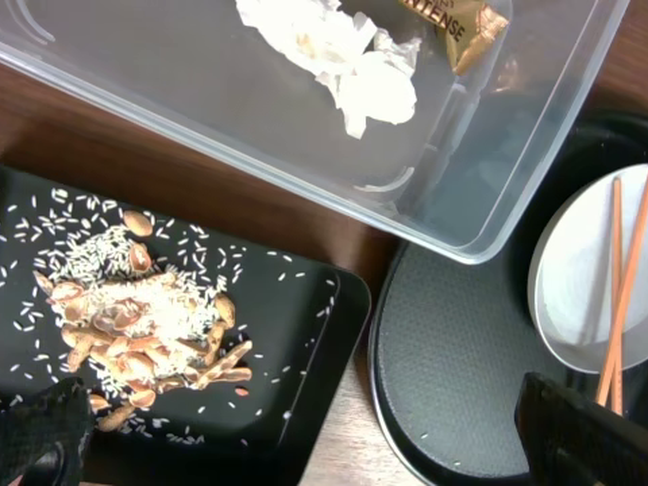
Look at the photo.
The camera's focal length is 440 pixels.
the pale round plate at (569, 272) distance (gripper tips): 36.3 cm
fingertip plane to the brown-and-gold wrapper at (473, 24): 24.4 cm
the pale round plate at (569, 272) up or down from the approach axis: Down
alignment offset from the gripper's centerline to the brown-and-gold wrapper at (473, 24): Right by 10.7 cm, up by 7.5 cm
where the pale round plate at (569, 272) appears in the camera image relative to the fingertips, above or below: Above
